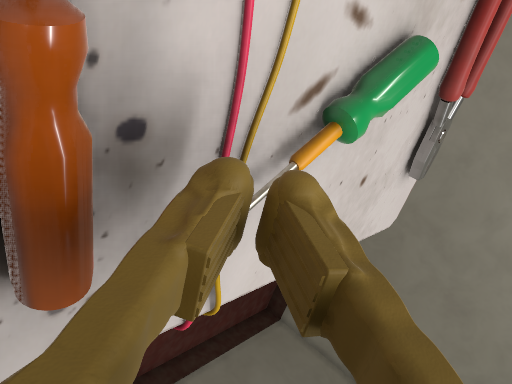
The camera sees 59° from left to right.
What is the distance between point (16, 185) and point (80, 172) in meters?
0.01

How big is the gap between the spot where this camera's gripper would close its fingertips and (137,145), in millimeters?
40

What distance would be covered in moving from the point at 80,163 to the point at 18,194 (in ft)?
0.05

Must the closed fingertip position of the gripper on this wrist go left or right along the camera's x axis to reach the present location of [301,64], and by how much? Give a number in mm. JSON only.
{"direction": "right", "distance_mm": 19}

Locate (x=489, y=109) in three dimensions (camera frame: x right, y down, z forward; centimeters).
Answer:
(90.9, -32.1, 174.9)

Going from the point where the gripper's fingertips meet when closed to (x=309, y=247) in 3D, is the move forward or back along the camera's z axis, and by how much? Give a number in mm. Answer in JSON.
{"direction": "back", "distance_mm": 29}

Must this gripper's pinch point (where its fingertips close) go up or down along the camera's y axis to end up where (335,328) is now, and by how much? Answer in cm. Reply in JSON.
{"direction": "down", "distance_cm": 2.7}

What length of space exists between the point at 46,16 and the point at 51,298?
7.1 centimetres

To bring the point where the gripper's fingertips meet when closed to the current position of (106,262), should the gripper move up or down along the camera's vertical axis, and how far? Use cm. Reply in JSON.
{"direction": "down", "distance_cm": 2.0}

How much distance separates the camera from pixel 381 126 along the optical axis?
282 mm

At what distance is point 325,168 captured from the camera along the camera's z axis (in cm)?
25.0

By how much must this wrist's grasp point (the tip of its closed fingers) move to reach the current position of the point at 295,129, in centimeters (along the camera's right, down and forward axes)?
(1.8, -3.2, 6.8)

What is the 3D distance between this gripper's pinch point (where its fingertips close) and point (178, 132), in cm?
3.6

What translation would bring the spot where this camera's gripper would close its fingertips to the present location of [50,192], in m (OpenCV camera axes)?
(-0.045, -0.004, -0.037)

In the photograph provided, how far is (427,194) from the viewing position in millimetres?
1925

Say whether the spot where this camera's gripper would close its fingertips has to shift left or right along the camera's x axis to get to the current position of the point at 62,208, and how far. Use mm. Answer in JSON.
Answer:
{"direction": "left", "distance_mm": 43}

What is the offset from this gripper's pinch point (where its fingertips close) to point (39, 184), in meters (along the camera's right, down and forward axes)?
(-0.046, -0.005, -0.039)

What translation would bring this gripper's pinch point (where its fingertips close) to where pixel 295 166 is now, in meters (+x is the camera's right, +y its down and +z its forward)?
(0.018, -0.015, 0.060)

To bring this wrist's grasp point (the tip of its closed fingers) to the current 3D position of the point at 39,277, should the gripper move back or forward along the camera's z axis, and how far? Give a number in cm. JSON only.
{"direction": "back", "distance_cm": 2.4}

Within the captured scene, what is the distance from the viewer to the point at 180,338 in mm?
1909
